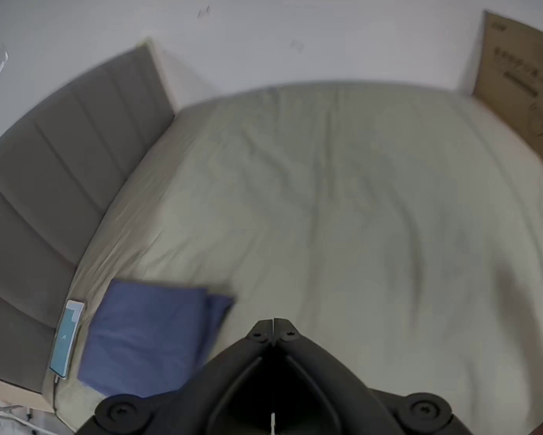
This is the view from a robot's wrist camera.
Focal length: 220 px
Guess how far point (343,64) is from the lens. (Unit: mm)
The camera is 755 mm from point (343,64).
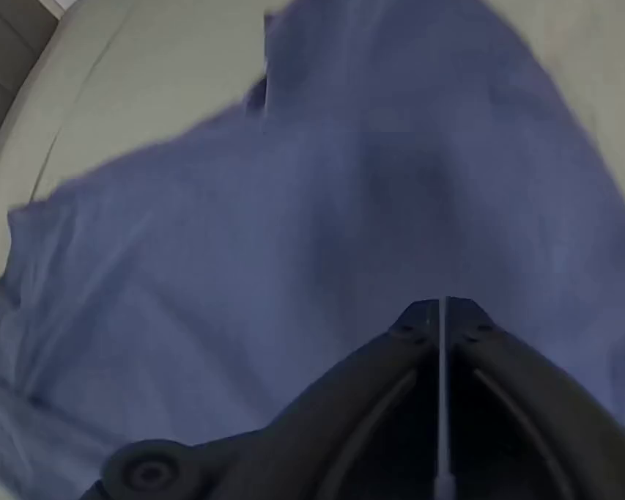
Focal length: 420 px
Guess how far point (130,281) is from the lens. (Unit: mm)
The camera is 319 mm from point (130,281).
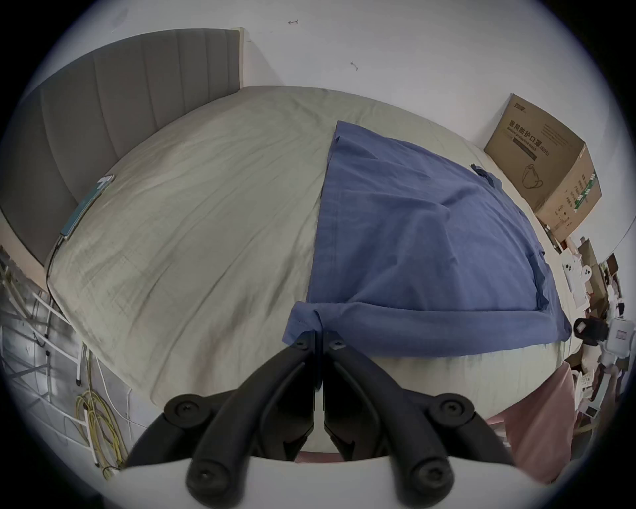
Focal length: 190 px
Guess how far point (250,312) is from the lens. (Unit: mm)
The camera is 135 mm from point (250,312).
